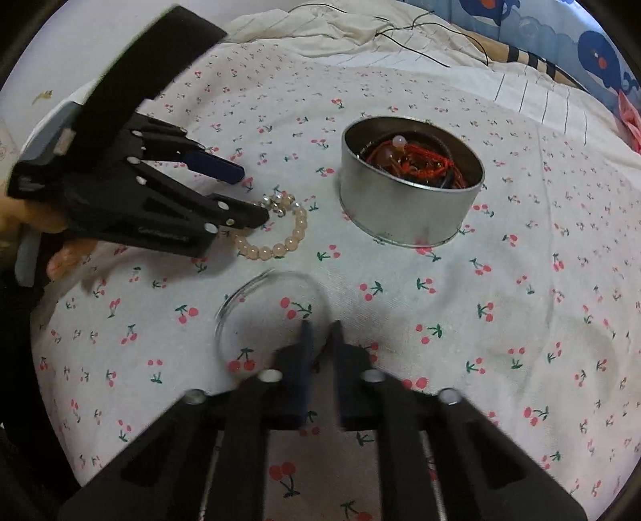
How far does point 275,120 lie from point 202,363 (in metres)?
0.258

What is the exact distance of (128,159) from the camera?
0.086m

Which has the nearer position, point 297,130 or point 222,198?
point 222,198

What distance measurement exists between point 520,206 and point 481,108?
214 mm

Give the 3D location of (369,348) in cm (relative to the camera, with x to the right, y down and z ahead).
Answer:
(2.4, 4.0, 11.8)

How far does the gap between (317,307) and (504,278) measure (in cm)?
11.4

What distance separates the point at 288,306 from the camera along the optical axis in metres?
0.133

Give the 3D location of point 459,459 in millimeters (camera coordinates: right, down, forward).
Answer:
(36, 50, 42)

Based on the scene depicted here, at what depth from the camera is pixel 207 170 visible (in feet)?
0.568

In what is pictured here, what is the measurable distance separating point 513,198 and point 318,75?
0.410 m

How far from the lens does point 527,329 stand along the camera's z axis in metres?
0.099

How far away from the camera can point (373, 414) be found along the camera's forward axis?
66 millimetres

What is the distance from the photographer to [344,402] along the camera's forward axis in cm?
7.2

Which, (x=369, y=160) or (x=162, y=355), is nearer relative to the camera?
(x=162, y=355)

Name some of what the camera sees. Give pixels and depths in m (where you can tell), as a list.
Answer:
- thin silvery bangle [240,297]
- cherry-print sheet [460,321]: 0.113 m

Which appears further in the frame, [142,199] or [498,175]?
[498,175]

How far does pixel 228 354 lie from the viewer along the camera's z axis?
0.120 metres

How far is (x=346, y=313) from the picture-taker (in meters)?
0.127
